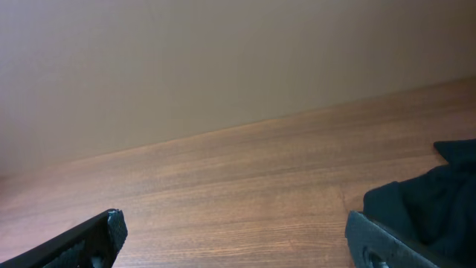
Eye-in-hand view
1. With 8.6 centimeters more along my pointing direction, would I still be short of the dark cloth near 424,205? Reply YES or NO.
YES
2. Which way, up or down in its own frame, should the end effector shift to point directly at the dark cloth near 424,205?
down
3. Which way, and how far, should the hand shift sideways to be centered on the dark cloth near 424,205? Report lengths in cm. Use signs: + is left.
-20.7
